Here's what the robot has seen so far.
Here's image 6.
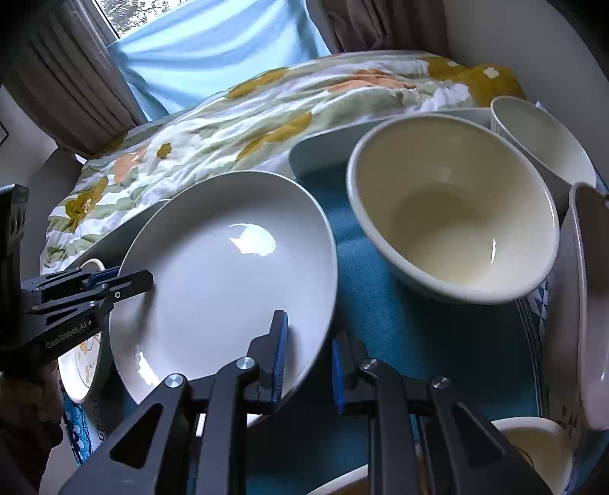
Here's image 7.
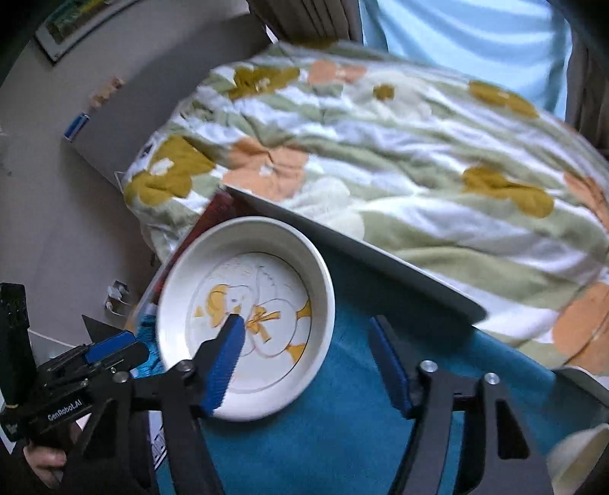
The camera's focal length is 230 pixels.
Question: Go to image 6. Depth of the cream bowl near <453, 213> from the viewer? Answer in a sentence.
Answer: The cream bowl near <453, 213> sits 13.1 cm from the camera.

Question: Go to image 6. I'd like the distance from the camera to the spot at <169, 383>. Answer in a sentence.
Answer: The distance from the camera to the spot at <169, 383> is 6.1 cm.

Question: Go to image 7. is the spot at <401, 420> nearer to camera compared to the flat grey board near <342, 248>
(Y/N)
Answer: Y.

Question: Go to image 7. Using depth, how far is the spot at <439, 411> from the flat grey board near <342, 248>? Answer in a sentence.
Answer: The straight-line distance between the spot at <439, 411> and the flat grey board near <342, 248> is 15.0 cm.

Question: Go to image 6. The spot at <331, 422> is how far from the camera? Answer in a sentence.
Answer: The camera depth at the spot at <331, 422> is 11.0 cm.

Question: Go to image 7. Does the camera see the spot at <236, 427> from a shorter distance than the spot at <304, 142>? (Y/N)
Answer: Y.

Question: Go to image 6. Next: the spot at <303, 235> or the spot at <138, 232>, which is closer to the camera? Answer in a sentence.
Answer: Weighing the spot at <303, 235> against the spot at <138, 232> for camera distance, the nearer is the spot at <303, 235>.

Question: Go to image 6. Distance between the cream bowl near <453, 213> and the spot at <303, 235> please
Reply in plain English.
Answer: Straight-line distance, the cream bowl near <453, 213> to the spot at <303, 235>: 10.2 cm.

